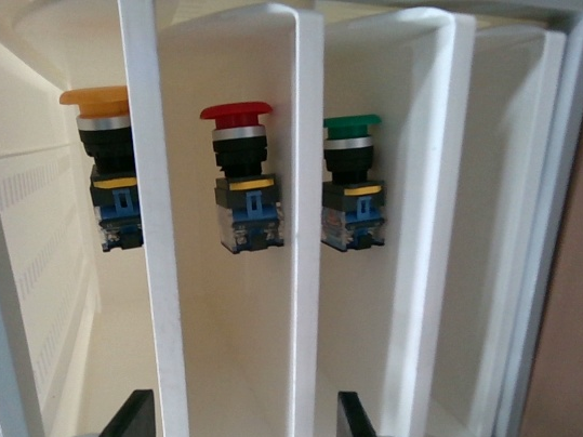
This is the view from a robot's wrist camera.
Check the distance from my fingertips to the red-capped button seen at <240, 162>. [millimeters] around 129 mm
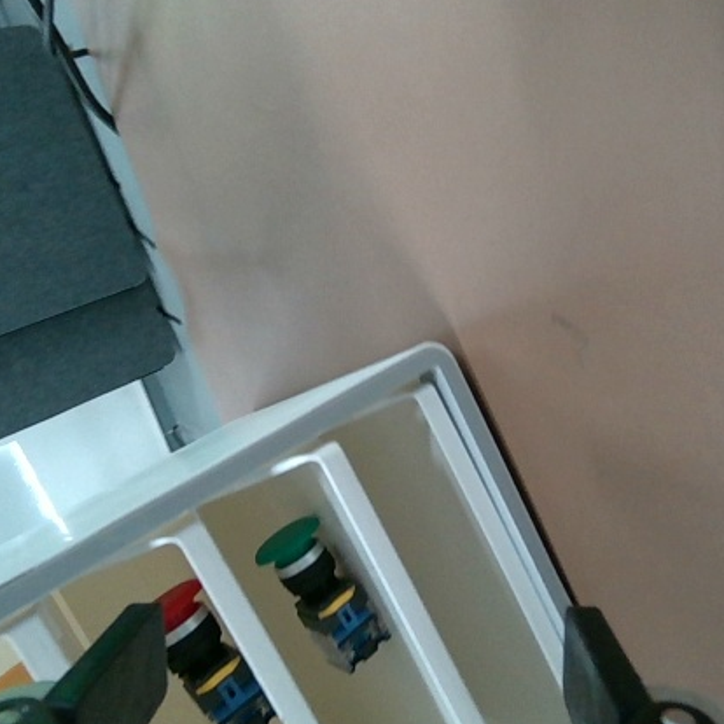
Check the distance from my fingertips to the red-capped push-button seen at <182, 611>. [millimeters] around 183 mm
